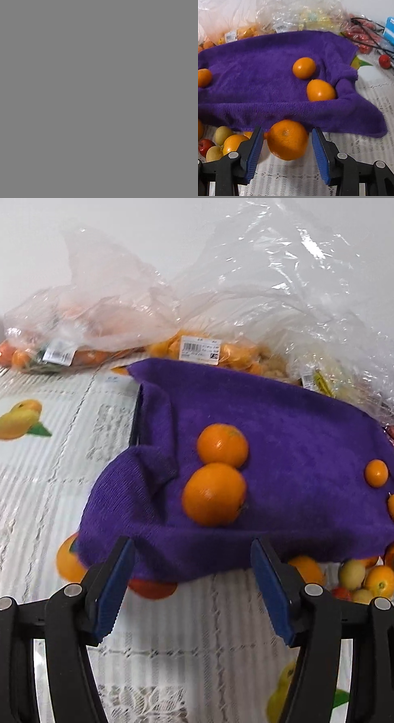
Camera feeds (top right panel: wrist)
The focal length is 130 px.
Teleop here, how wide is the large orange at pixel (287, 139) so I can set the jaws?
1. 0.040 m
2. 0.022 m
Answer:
1. 0.040 m
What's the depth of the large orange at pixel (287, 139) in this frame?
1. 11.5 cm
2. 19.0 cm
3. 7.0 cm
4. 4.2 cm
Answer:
1. 11.5 cm
